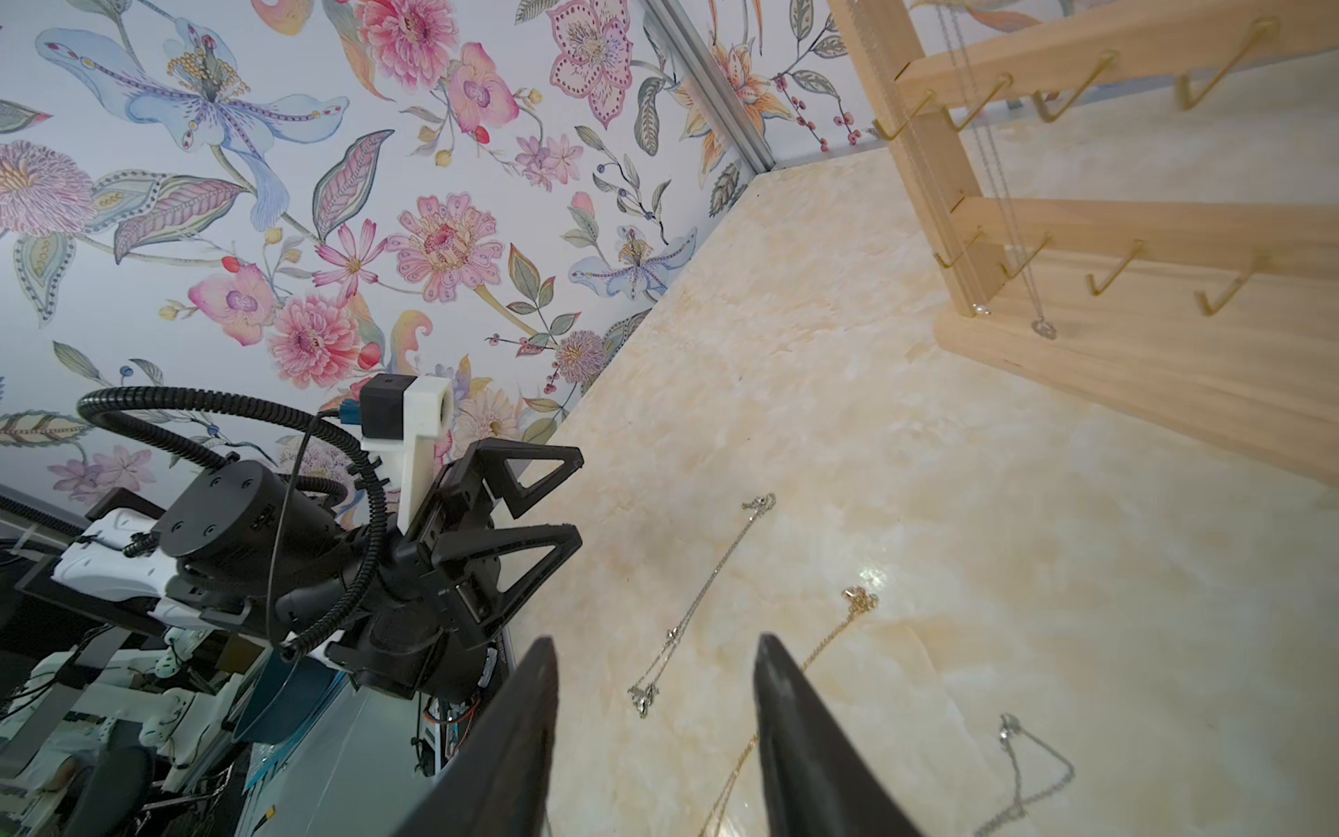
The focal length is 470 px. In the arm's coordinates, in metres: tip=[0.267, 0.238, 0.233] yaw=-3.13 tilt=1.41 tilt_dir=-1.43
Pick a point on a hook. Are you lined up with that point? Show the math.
Hook: at (1109, 56)
Spot straight below the gripper: below the image
Offset right in the image ≈ 0.185 m
Offset up in the image ≈ 0.170 m
Image right, in the arm's axes = (cos(yaw), sin(yaw)) = (cos(-3.13), sin(-3.13)) = (-1.000, -0.012)
Image up, in the arm's axes = (-sin(yaw), cos(yaw)) = (0.012, -1.000)
Move = offset right * image right + offset up * image up = 0.185 * (-1.000, -0.012) + 0.170 * (0.012, -1.000) = (-0.183, -0.172) m
New position = tip + move = (0.267, 0.238) + (-0.183, -0.172) = (0.084, 0.066) m
Distance to move = sqrt((-0.183)^2 + (-0.172)^2) = 0.251 m
Lined up (within 0.02 m)? 0.251 >= 0.02, so no
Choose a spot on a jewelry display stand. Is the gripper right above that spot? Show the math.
Jewelry display stand: at (1197, 350)
Spot straight below the gripper: below the image
Offset right in the image ≈ 0.196 m
Offset up in the image ≈ 0.164 m
Image right, in the arm's axes = (cos(yaw), sin(yaw)) = (cos(-3.13), sin(-3.13)) = (-1.000, -0.012)
Image up, in the arm's axes = (-sin(yaw), cos(yaw)) = (0.012, -1.000)
Move = offset right * image right + offset up * image up = 0.196 * (-1.000, -0.012) + 0.164 * (0.012, -1.000) = (-0.194, -0.166) m
New position = tip + move = (0.267, 0.238) + (-0.194, -0.166) = (0.073, 0.072) m
Distance to move = sqrt((-0.194)^2 + (-0.166)^2) = 0.255 m
Lined up (within 0.02 m)? 0.255 >= 0.02, so no
